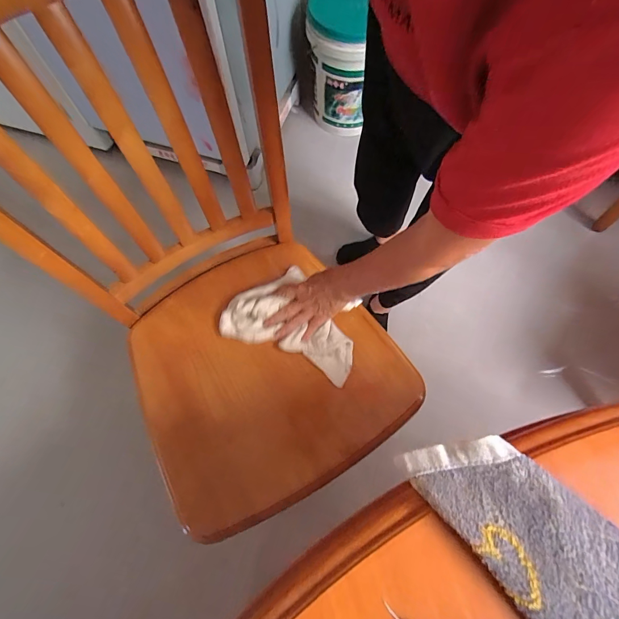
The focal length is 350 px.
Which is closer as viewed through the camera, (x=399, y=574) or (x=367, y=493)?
(x=399, y=574)

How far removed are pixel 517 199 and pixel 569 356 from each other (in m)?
1.28

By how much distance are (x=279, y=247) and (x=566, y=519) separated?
0.56 metres

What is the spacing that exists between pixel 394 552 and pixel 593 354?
136.0 centimetres

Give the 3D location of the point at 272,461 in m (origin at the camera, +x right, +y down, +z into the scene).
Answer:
(-0.058, 0.234, 0.523)

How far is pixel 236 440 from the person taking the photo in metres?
0.53

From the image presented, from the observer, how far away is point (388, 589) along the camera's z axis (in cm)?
20.7

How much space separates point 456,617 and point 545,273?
4.039 ft

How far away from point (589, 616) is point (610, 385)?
4.160ft

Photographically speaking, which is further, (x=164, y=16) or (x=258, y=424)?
(x=258, y=424)

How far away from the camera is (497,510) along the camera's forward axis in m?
0.21

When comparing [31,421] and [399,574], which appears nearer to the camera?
[399,574]

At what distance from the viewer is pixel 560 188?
0.686 feet

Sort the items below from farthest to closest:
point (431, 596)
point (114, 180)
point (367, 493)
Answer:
point (367, 493) → point (114, 180) → point (431, 596)

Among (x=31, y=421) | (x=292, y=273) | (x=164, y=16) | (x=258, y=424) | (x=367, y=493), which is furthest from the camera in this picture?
(x=31, y=421)

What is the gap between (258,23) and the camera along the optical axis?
15.12 inches

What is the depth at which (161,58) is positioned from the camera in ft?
1.26

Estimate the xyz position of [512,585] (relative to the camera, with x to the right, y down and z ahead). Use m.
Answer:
(0.111, 0.152, 0.190)

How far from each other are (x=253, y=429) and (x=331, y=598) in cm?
34.9

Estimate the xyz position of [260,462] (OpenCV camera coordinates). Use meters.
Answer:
(-0.077, 0.234, 0.521)

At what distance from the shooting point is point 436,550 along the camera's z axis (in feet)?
0.71

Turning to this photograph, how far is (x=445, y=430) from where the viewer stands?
41.85 inches

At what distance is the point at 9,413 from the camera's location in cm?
140.3
